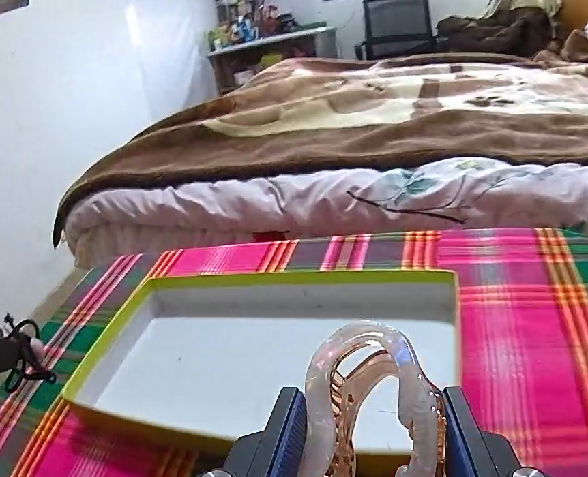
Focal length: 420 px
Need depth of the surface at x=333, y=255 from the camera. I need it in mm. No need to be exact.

406

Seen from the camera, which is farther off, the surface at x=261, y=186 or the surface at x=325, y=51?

surface at x=325, y=51

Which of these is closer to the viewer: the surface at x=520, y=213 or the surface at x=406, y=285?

surface at x=406, y=285

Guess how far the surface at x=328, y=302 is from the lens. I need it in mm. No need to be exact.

330

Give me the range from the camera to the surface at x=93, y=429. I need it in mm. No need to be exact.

278

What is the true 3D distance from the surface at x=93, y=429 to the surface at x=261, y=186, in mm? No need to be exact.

543

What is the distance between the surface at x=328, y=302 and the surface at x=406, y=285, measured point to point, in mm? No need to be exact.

64

